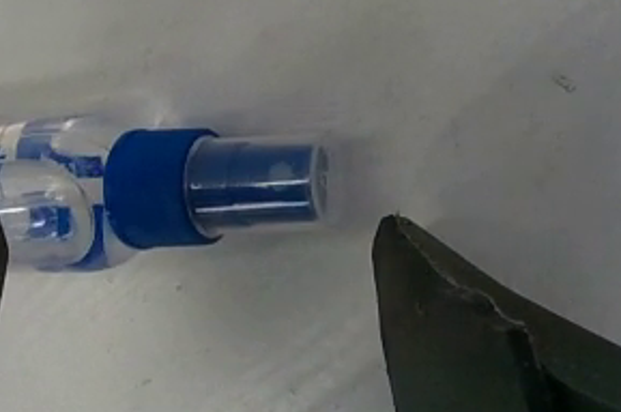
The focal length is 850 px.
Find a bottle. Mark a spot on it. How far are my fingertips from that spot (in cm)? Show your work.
Where the fingertips would meet: at (188, 237), depth ~ 14.9 cm
Bottle: at (82, 189), depth ~ 16.0 cm
Forward = object depth - fingertip depth = 16.0 - 14.9 = 1.1 cm
Right of the fingertips ~ -2.1 cm
Down from the fingertips ~ -0.8 cm
Straight-line distance = sqrt(forward**2 + right**2 + down**2) = sqrt(1.1**2 + (-2.1)**2 + (-0.8)**2) = 2.5 cm
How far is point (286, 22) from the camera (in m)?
0.16
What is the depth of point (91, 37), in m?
0.18
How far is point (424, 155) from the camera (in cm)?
15.2
